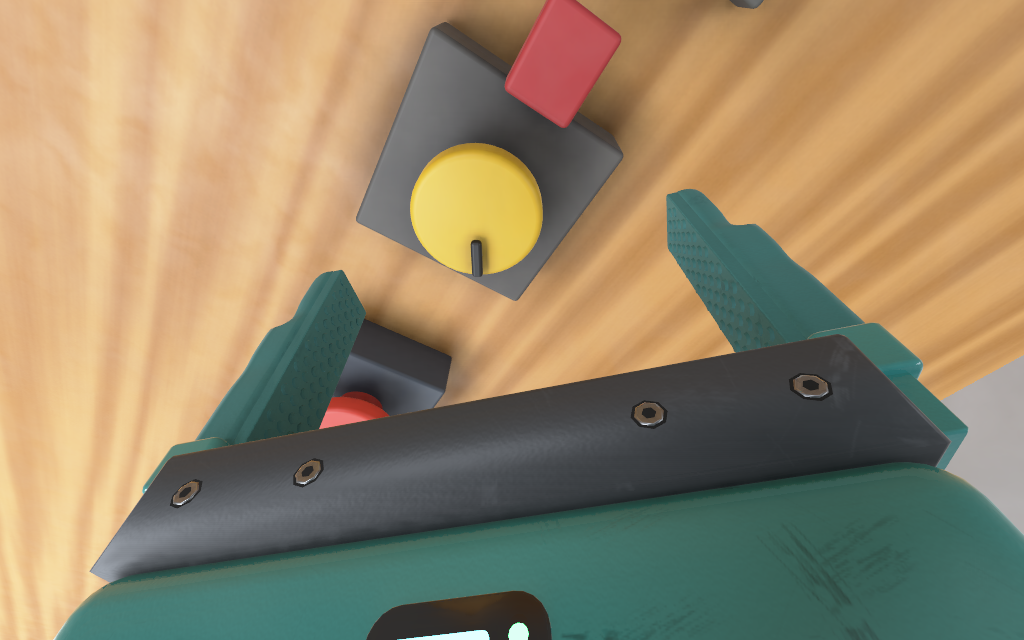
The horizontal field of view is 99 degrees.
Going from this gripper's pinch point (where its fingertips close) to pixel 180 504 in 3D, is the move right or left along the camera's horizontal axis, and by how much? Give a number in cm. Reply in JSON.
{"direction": "left", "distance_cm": 4.7}

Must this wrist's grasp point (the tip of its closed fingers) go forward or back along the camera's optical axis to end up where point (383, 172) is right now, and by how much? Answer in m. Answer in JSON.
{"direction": "forward", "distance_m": 0.103}

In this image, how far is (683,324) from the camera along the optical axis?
1.204 feet

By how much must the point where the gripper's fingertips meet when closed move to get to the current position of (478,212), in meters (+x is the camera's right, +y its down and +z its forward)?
(-0.014, -0.034, 0.074)

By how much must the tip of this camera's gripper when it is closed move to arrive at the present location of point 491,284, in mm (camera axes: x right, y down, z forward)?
(-11, -3, 149)

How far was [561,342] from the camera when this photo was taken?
1.256ft

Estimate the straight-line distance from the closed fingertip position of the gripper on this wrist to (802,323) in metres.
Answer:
0.093

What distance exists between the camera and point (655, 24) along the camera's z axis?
0.240 m

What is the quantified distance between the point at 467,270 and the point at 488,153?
66 millimetres

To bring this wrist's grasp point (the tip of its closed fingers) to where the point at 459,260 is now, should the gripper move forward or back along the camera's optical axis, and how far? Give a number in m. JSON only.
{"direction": "forward", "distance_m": 0.092}

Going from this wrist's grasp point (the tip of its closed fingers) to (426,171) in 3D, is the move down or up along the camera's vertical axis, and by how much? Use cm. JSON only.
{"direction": "up", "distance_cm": 5.2}

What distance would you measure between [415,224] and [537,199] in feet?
0.215

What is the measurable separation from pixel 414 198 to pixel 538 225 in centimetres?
6.5

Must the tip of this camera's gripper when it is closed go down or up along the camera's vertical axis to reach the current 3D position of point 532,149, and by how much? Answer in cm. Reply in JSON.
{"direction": "up", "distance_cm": 7.4}

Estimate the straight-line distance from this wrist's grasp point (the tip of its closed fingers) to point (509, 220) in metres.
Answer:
0.082

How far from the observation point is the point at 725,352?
385 mm

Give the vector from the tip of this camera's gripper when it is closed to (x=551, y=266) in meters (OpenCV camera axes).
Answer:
(0.033, -0.020, 0.185)

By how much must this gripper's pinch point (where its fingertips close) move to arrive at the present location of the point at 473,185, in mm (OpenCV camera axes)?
(-16, -45, 65)

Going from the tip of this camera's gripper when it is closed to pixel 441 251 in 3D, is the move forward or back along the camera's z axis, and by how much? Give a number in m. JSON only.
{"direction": "forward", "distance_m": 0.089}

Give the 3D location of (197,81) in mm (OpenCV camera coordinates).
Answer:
(-190, -144, 264)
